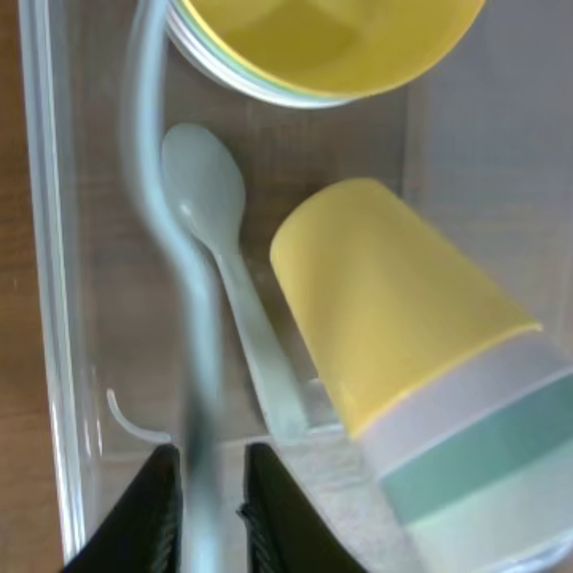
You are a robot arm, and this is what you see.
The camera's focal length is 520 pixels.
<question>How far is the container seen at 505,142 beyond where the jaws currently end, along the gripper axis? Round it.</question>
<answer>Still 21 centimeters.</answer>
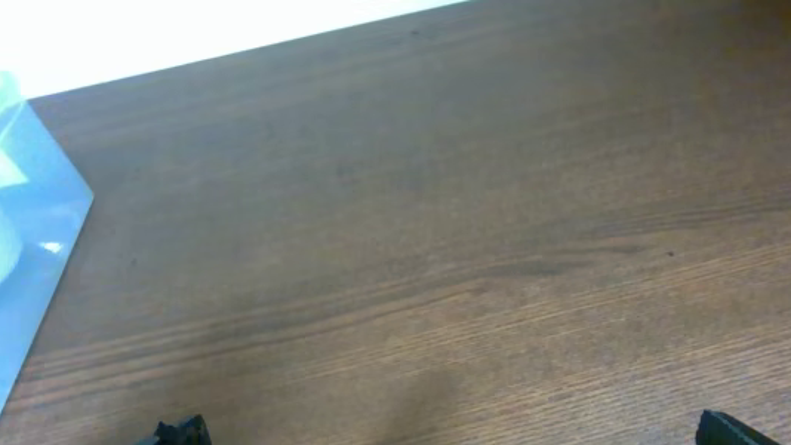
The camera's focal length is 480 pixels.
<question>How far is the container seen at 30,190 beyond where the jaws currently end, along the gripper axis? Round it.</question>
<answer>Still 23 centimeters.</answer>
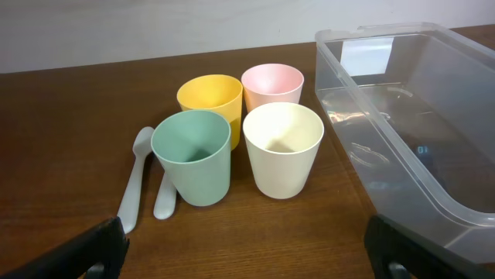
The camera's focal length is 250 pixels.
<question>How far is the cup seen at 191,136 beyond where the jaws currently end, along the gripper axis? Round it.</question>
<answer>Still 18 centimeters.</answer>
